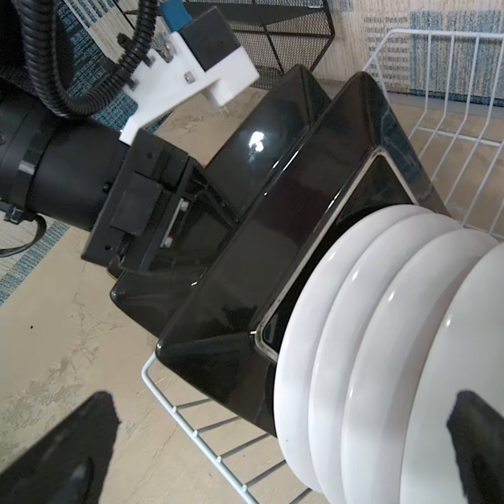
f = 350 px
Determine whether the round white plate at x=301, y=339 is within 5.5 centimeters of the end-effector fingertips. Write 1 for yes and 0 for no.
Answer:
0
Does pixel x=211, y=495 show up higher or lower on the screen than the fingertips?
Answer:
lower
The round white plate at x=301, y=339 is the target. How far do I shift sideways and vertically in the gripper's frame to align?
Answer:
1.2 centimeters right / 5.5 centimeters down
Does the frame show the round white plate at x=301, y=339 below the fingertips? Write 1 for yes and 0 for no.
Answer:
0
